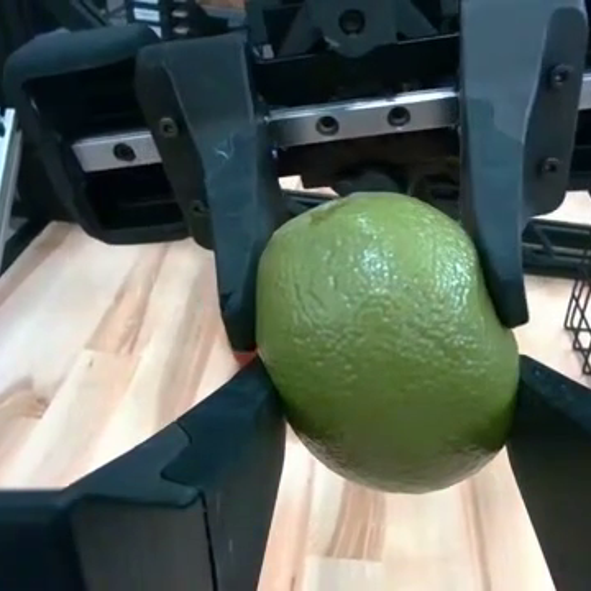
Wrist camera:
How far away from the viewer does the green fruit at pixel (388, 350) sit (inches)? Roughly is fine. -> Somewhere near 3 inches.
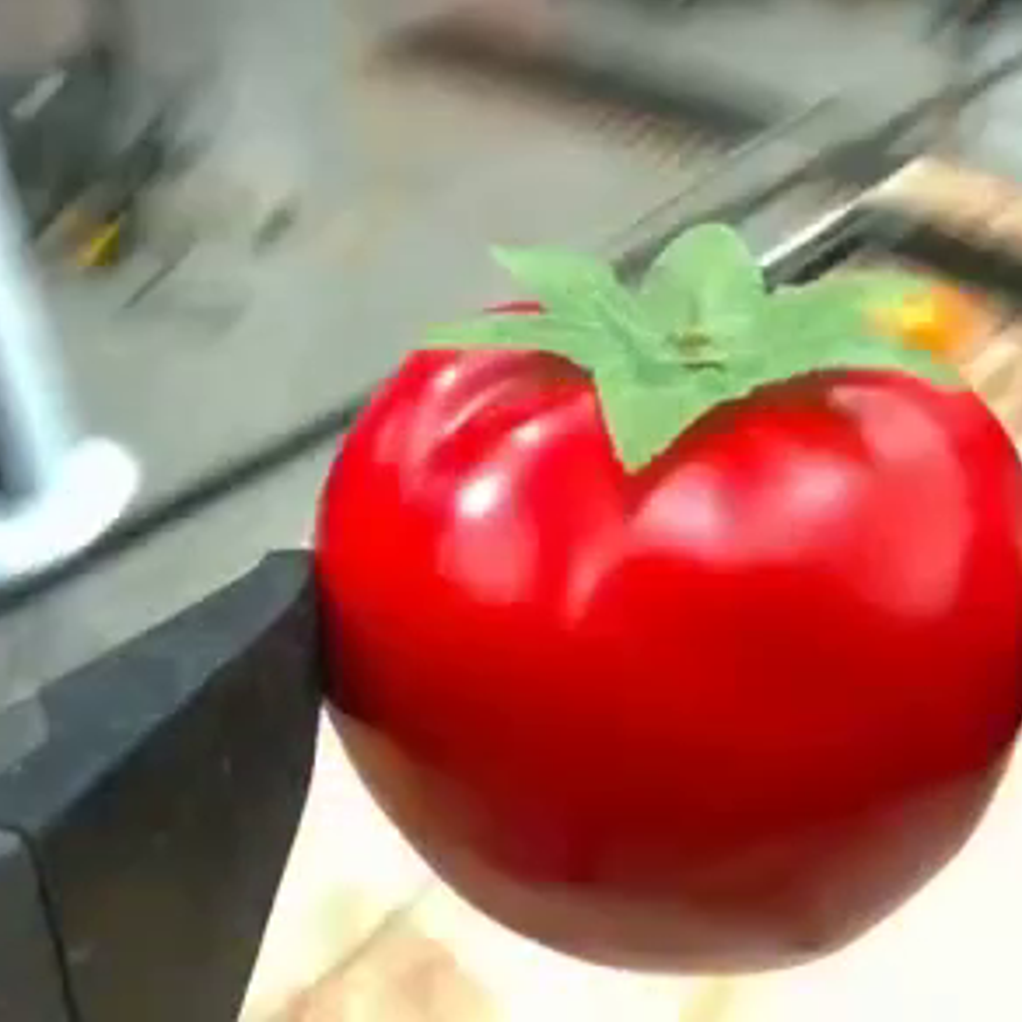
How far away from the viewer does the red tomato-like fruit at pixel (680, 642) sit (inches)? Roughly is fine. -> Somewhere near 3 inches.
